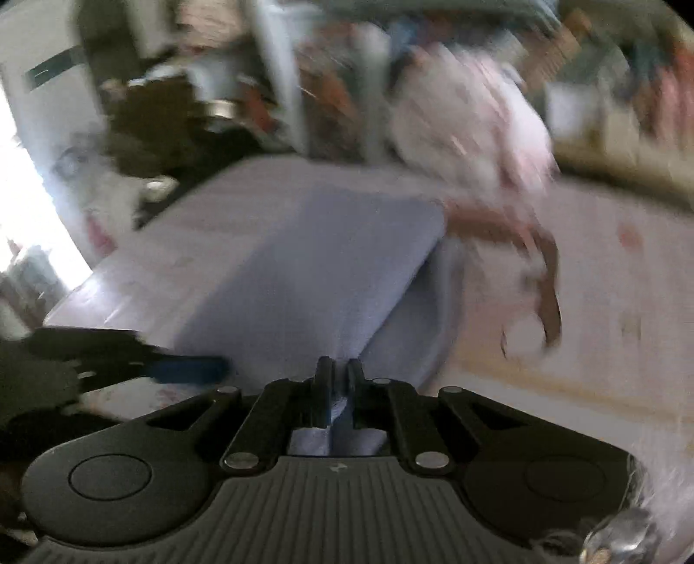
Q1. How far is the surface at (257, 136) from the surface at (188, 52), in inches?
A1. 13.7 in.

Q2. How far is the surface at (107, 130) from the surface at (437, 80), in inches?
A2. 27.8 in.

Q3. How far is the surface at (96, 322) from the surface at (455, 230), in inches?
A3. 18.3 in.

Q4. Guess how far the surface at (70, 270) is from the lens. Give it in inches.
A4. 80.7 in.

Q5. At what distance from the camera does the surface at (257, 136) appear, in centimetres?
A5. 73.3 cm.

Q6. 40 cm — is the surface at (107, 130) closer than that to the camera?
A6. No.

